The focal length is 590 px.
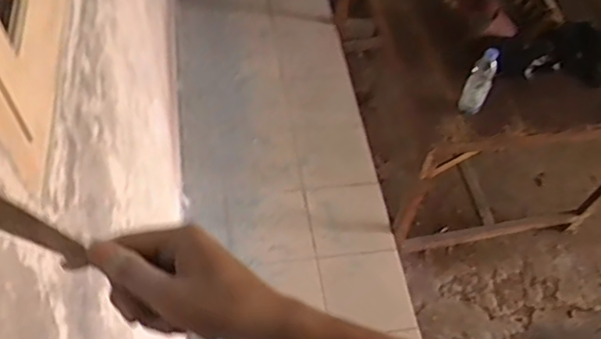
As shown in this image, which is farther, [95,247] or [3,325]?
[3,325]

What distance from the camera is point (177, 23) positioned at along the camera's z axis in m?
2.592

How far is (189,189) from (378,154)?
842mm

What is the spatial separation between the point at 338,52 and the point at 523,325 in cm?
147.2

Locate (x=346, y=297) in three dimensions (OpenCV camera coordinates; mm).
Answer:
(159, 444, 2044)

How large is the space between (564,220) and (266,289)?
7.782ft

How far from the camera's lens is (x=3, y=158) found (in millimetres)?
513

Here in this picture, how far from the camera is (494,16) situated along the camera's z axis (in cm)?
204.9

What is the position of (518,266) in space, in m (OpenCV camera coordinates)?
(0.904, 0.403, 2.433)

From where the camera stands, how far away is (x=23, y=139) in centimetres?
56.8

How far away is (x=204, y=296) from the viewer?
36.7cm

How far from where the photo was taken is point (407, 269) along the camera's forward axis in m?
2.355

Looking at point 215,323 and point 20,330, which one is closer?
point 215,323

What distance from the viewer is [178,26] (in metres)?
2.576

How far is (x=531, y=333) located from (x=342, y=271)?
85.2 cm

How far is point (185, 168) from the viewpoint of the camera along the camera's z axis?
2382 millimetres

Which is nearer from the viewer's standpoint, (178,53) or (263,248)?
(263,248)

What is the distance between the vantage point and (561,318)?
2.335m

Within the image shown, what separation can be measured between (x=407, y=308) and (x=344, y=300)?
221mm

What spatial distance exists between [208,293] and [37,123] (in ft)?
1.171

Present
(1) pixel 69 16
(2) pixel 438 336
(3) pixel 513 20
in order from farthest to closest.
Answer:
(2) pixel 438 336 → (3) pixel 513 20 → (1) pixel 69 16

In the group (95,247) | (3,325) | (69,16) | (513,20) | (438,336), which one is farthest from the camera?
(438,336)

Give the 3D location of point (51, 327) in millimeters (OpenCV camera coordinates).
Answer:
(-249, 158, 588)
